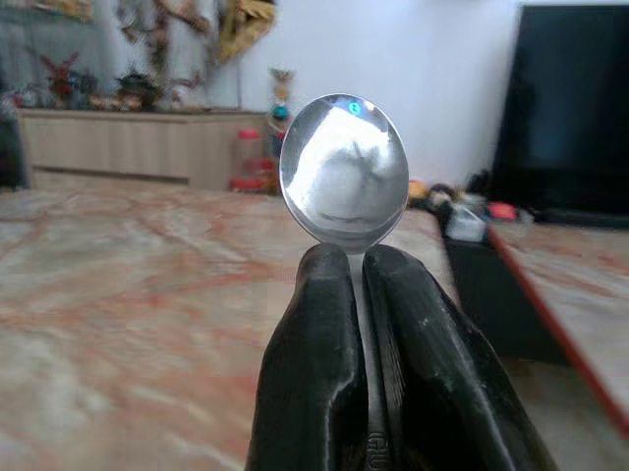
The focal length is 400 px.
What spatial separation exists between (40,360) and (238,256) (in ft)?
0.86

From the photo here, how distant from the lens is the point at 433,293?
0.07 m

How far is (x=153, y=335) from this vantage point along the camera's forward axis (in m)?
0.35

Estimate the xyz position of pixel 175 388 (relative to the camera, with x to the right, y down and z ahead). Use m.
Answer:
(-0.101, 0.114, 0.290)

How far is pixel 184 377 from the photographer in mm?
302

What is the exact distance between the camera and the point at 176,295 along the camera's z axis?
1.399 ft

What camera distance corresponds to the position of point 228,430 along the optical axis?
0.25 meters

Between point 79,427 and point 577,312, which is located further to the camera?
point 577,312

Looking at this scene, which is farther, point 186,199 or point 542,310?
point 186,199

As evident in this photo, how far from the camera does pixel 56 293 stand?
0.42 meters

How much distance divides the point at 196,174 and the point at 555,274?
3.134ft

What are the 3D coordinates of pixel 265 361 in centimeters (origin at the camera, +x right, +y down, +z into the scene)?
(-0.8, 2.2, 6.6)

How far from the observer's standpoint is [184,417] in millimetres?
262

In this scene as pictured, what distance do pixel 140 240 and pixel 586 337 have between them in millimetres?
569

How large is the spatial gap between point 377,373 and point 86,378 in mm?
302

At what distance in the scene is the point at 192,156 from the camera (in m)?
1.14

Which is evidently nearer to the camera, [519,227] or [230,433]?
[230,433]

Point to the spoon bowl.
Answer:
(344, 172)
